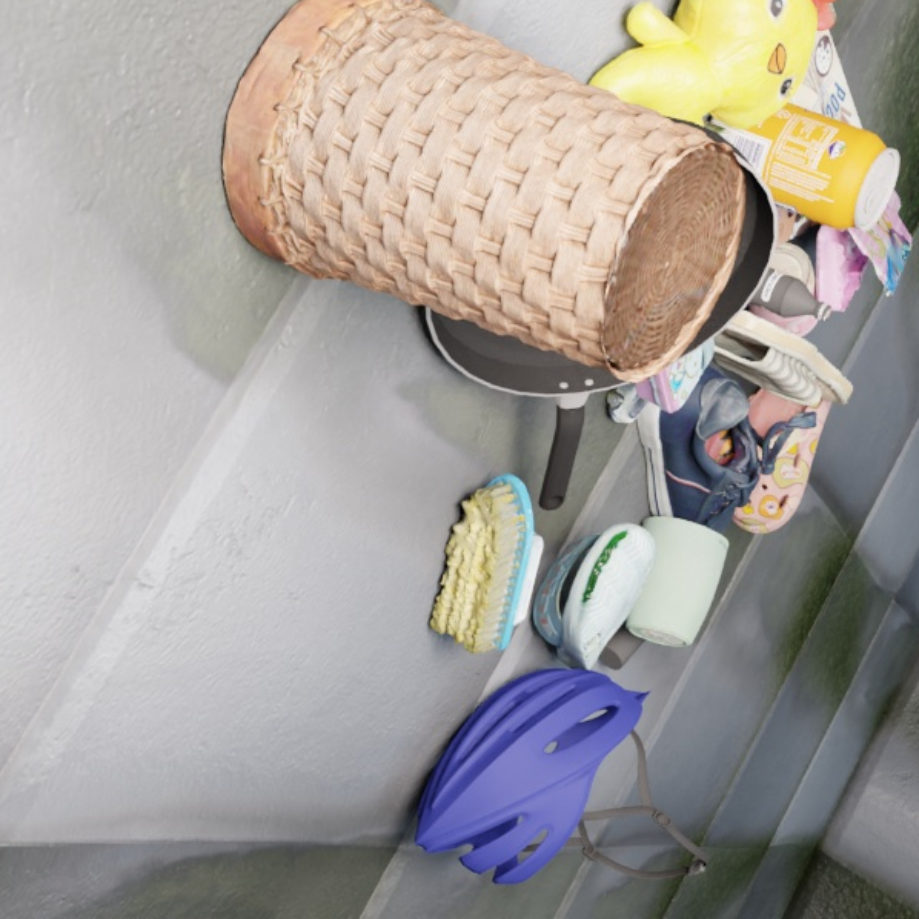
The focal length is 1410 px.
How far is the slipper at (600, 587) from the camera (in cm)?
119.9
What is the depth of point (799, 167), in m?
1.069
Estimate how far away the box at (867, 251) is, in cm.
136.0
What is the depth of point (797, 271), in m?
1.279
